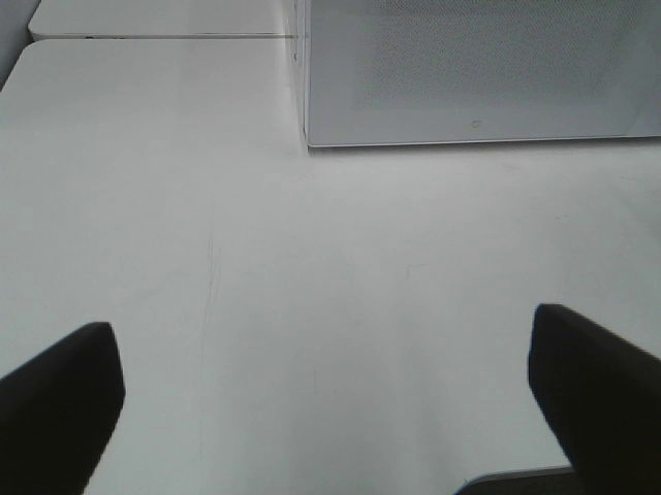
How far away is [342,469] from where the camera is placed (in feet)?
1.122

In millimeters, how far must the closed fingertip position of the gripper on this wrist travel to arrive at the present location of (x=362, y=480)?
258

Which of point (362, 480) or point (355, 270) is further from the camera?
point (355, 270)

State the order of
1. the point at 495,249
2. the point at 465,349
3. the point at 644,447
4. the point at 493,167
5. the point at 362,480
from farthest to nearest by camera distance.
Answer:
the point at 493,167
the point at 495,249
the point at 465,349
the point at 362,480
the point at 644,447

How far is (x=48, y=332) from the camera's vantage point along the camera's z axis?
404 mm

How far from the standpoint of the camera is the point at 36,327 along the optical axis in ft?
1.333

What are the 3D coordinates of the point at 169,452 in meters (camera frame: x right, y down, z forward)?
(-0.107, 0.153, 0.346)

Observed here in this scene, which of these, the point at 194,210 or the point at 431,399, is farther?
the point at 194,210

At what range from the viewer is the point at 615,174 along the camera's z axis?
21.61 inches

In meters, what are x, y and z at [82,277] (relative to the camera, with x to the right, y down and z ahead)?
(-0.211, 0.045, 0.440)

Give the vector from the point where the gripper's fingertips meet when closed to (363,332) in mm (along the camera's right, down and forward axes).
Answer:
(28, 55, 291)

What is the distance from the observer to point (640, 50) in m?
0.494

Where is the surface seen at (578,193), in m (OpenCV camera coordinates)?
(0.257, -0.033, 0.528)

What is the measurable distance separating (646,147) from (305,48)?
0.404 metres

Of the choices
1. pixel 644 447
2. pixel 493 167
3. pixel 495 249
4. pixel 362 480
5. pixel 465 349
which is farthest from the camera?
pixel 493 167

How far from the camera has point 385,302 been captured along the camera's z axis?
431 millimetres

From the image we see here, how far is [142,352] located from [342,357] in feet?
0.507

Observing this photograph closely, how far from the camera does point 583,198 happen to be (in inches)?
20.61

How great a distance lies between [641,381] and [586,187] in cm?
50.4

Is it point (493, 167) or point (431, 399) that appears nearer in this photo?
point (431, 399)

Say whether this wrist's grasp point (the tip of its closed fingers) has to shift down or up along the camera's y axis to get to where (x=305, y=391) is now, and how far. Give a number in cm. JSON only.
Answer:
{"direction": "down", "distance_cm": 9.1}

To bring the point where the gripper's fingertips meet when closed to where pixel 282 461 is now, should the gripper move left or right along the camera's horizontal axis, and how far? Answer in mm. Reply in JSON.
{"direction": "left", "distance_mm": 31}

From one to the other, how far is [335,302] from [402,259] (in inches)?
3.07

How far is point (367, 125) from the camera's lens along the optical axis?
52.1 cm

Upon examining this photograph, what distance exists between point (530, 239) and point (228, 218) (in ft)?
0.943

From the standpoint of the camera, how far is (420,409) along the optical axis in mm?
371

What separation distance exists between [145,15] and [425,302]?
0.600 metres
